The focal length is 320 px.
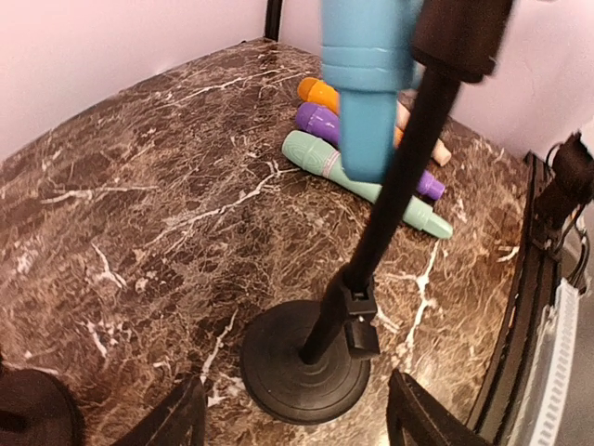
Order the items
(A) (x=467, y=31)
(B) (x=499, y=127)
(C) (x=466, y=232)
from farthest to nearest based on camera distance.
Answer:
(B) (x=499, y=127), (C) (x=466, y=232), (A) (x=467, y=31)

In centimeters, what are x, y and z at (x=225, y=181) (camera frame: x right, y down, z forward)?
(-7.8, -5.2, 38.2)

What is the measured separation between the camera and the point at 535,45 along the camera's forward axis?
0.425 m

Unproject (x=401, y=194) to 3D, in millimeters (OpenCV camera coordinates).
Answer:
(37, -10, 101)

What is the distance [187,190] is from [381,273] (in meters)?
0.241

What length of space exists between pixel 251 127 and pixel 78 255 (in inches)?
11.70

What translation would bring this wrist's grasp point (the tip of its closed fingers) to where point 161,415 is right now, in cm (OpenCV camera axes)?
(-3.5, -0.5, -2.5)

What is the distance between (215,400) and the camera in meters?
0.228

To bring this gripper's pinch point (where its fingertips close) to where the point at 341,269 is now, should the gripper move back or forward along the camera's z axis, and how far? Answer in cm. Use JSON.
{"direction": "forward", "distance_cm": 5.4}

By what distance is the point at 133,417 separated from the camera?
0.206 metres

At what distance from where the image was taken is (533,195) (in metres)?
0.441

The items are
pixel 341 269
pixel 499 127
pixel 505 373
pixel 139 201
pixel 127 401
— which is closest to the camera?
pixel 341 269

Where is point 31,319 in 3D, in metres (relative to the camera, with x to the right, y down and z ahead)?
(-0.261, 0.096, 0.238)

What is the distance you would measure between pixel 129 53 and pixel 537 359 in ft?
2.631

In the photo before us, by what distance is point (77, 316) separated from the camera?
0.252 meters

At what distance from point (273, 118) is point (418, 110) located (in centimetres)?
42.5

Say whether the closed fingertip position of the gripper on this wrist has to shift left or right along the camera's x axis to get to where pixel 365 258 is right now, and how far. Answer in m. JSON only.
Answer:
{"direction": "right", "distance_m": 0.028}

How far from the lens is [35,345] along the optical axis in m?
0.224

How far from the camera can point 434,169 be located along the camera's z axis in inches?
17.68

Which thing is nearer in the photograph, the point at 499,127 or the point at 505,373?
the point at 505,373

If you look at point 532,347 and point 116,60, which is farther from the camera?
point 116,60

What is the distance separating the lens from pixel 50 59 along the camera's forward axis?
378mm

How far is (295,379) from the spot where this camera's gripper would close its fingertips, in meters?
0.154

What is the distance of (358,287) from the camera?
138 millimetres

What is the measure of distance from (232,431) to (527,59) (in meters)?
0.755

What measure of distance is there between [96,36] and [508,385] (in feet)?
2.555

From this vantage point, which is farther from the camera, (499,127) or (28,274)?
(499,127)
